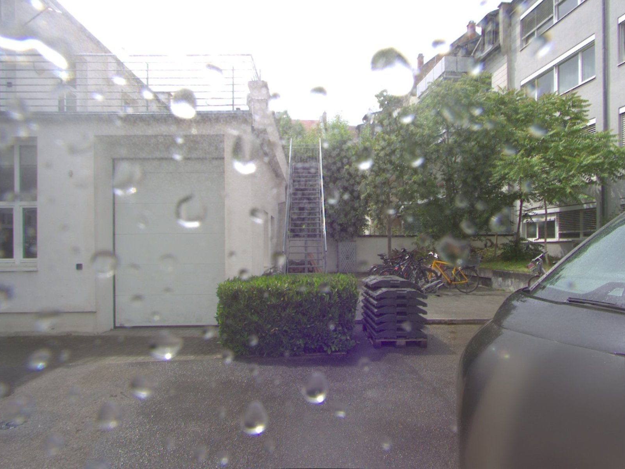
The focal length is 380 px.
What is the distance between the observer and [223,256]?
7.99m

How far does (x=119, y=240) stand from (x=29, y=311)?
197cm

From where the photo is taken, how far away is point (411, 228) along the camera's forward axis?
53.2 ft

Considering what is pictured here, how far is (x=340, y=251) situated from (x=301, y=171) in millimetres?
4038

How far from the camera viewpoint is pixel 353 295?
18.4 feet

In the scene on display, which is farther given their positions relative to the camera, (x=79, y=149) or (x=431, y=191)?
(x=431, y=191)

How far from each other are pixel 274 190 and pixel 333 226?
6.86 m

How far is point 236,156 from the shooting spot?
23.9 feet

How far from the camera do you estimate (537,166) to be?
36.1 feet

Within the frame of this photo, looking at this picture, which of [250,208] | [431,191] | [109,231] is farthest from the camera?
[431,191]

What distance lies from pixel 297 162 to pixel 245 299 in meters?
14.3

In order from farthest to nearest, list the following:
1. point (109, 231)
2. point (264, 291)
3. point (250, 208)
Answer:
point (109, 231)
point (250, 208)
point (264, 291)

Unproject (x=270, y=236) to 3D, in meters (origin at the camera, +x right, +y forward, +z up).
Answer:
(-1.14, 10.59, -0.05)

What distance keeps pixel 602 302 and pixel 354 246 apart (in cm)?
1577

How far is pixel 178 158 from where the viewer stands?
7994mm

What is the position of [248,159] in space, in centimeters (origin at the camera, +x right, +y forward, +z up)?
(-122, 732, 137)

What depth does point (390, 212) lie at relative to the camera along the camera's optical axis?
46.4 feet

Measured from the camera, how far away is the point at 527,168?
1109 cm

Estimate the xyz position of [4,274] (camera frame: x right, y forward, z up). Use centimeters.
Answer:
(-576, 723, -71)

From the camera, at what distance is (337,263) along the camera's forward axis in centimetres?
1860

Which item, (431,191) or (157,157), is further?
(431,191)

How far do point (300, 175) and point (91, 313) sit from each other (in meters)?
9.19

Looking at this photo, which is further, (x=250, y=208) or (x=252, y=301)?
(x=250, y=208)
